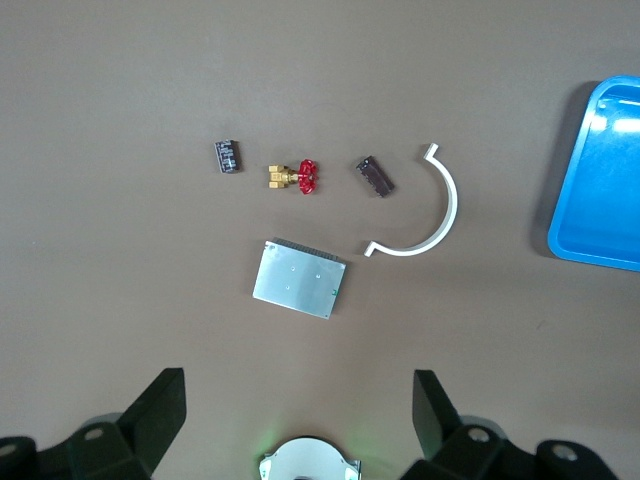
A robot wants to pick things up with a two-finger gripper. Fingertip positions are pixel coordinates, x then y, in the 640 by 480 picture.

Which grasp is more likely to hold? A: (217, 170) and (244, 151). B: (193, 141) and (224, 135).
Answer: A

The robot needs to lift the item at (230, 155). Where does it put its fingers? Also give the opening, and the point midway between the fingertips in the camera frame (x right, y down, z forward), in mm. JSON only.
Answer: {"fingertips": [[215, 159], [243, 154]], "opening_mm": 45, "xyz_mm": [-148, -137, 610]}

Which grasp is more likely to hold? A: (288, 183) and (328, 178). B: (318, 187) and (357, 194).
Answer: A

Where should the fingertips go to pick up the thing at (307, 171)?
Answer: [[294, 175], [321, 175]]

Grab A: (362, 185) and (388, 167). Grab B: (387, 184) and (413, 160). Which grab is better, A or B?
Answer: A

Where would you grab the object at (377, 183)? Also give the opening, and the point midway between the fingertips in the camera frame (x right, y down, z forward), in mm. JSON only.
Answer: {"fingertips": [[363, 186], [388, 166]], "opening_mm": 48, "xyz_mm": [82, -105, 601]}

